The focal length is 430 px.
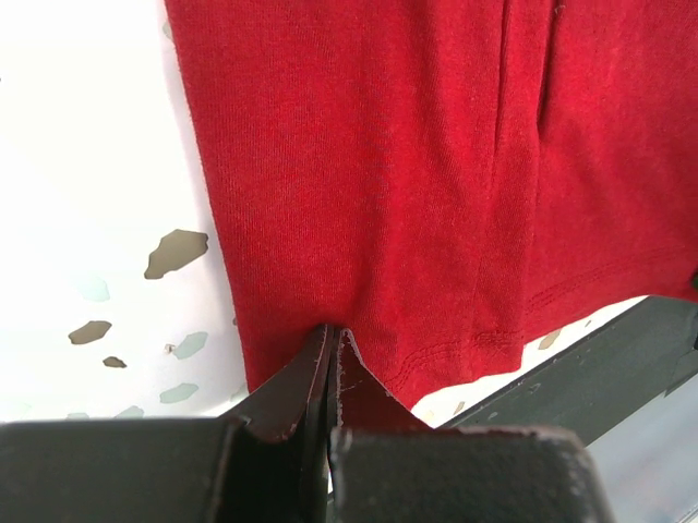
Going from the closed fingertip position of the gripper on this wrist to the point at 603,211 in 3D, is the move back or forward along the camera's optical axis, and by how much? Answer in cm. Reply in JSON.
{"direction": "forward", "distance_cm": 4.0}

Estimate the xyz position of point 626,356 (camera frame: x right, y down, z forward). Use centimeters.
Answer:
(17.6, 6.0, 27.3)

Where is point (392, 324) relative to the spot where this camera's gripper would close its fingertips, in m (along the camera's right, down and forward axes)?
(0.021, -0.003, 0.005)

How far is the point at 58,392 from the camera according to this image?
118mm

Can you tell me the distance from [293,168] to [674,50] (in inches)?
6.43

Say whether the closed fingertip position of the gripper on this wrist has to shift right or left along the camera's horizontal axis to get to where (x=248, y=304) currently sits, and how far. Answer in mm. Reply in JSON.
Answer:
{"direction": "left", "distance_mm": 24}

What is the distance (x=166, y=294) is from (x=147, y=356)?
0.85 inches

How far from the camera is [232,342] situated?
0.137m

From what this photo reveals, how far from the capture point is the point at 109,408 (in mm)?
128

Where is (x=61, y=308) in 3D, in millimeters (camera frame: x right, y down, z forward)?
(-76, 11, 109)

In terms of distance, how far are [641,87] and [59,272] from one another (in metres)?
0.211

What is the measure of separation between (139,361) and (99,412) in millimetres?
21

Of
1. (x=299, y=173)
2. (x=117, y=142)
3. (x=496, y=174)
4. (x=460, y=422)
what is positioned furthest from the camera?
(x=460, y=422)

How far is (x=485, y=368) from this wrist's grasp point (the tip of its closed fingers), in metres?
0.080

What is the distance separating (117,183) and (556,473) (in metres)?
0.107

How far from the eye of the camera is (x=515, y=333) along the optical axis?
179mm

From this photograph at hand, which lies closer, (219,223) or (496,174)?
(219,223)

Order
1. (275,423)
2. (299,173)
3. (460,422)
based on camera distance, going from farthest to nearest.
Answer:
(460,422) → (299,173) → (275,423)

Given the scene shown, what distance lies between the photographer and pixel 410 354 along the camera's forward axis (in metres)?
0.168

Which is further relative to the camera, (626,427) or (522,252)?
(626,427)

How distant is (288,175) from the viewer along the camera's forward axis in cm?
11.8

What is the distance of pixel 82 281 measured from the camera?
108 millimetres

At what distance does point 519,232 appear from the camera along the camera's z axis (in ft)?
0.524

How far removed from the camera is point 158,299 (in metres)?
0.120

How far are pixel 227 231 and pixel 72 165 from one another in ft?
0.125

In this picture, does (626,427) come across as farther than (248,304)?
Yes

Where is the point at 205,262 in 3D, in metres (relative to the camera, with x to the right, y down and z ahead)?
(-0.043, -0.001, 0.121)
